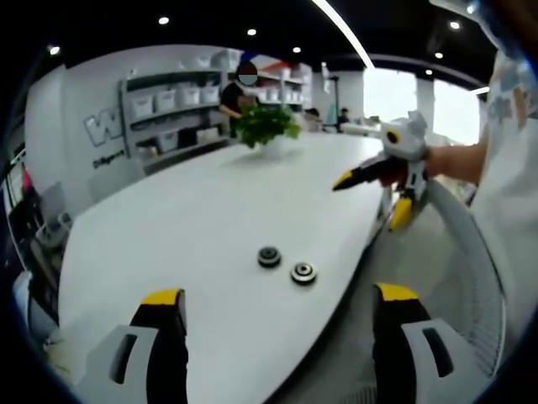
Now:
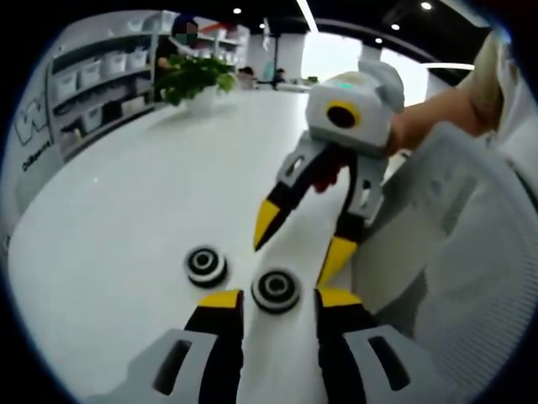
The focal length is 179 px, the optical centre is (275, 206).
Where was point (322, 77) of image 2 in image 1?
[382, 117]
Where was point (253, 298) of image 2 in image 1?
[290, 275]
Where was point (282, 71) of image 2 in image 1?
[345, 111]
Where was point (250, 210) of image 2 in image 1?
[300, 233]
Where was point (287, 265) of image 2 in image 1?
[314, 264]
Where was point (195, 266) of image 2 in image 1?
[263, 254]
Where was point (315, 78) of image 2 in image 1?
[377, 118]
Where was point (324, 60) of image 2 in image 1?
[383, 97]
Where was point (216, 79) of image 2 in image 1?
[284, 130]
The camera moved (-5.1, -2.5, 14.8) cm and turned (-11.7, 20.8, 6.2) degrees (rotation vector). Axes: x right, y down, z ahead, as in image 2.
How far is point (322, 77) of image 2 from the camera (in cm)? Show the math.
In image 1: (382, 117)
Lens distortion: too large to triangulate
Depth ≈ 369.1 cm
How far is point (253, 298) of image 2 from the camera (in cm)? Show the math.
In image 1: (290, 275)
Lens distortion: too large to triangulate
Depth ≈ 14.8 cm
